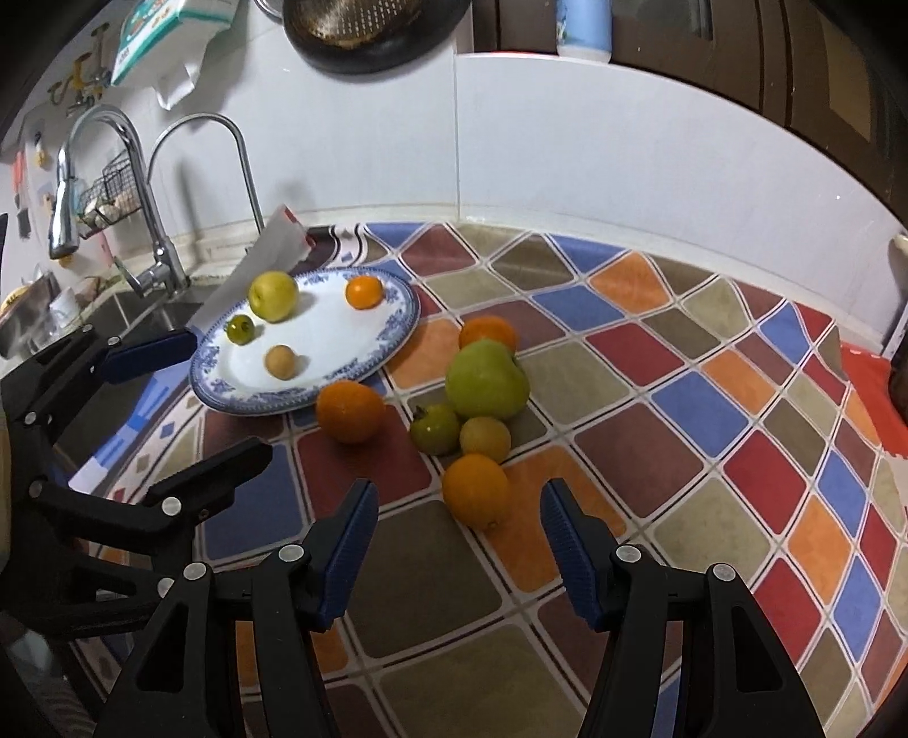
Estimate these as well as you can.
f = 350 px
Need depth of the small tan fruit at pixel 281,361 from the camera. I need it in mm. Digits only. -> 235
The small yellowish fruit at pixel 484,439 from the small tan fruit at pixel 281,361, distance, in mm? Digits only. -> 161
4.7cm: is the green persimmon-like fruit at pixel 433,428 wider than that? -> no
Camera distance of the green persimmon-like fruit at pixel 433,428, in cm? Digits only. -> 19
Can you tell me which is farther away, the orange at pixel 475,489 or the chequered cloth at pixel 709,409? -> chequered cloth
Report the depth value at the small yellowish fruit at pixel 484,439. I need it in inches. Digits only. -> 7
